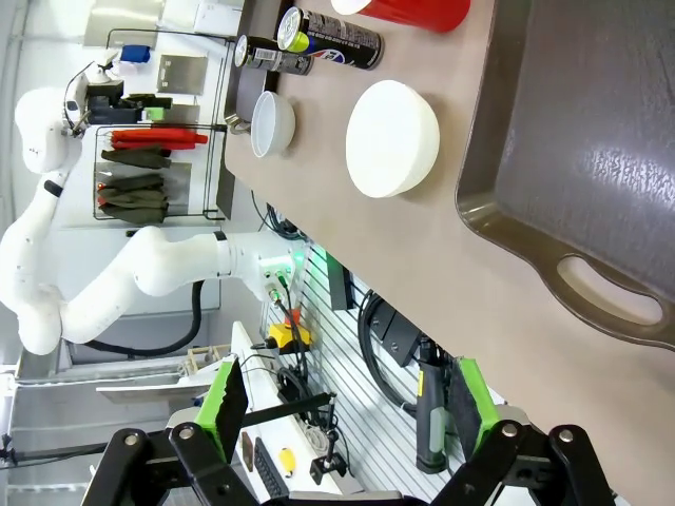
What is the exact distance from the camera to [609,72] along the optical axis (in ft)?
0.626

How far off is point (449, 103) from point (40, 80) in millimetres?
4331

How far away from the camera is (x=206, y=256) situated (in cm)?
83.2

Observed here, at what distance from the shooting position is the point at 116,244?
3622 mm

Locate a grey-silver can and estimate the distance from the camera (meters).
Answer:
(269, 55), 0.505 meters

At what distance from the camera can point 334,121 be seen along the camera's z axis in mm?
506

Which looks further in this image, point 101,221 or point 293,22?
point 101,221

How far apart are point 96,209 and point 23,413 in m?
2.241

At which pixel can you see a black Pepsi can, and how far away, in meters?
[332, 40], 0.366 meters

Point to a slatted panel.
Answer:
(348, 349)

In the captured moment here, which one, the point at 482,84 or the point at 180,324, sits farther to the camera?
the point at 180,324

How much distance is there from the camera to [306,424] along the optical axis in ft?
2.899

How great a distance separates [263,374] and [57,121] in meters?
0.815

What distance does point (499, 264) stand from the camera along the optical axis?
0.295 metres

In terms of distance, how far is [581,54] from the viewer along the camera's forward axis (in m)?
0.206

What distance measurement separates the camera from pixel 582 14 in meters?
0.196

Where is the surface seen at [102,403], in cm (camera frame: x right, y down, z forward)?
(-232.6, 140.4, 309.4)

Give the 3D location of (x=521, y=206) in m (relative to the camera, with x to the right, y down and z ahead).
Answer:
(0.142, -0.043, 0.271)

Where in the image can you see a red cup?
(406,12)

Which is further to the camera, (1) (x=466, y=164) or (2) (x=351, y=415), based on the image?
(2) (x=351, y=415)

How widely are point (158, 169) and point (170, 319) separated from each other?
1830mm
